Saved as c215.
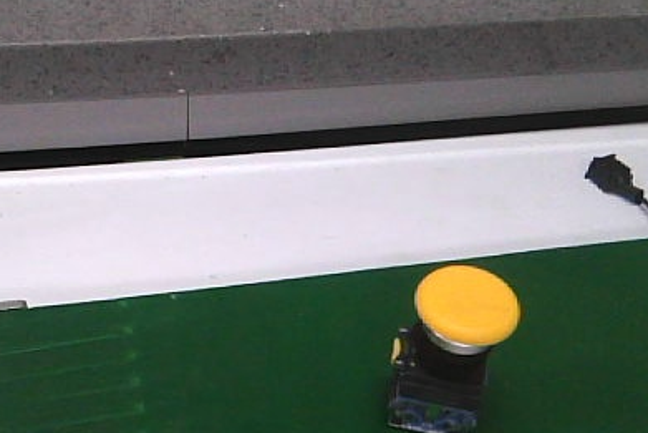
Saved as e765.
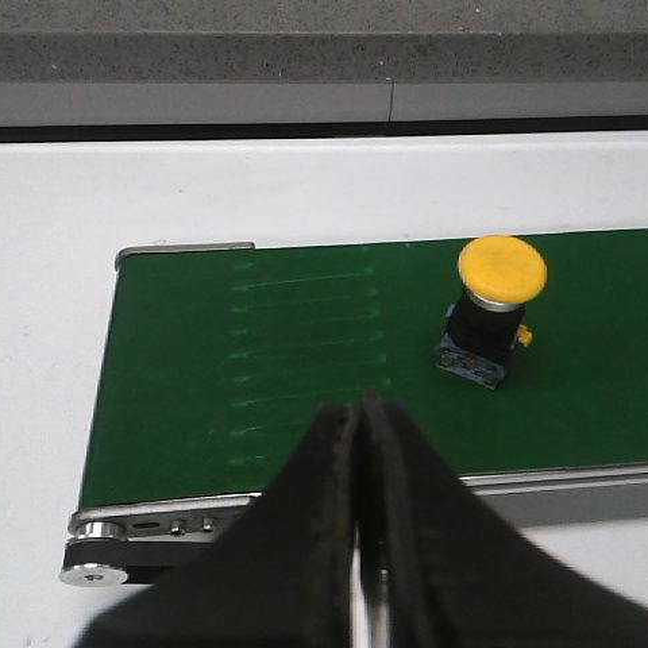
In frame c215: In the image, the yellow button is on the right.
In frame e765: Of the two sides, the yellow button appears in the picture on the right.
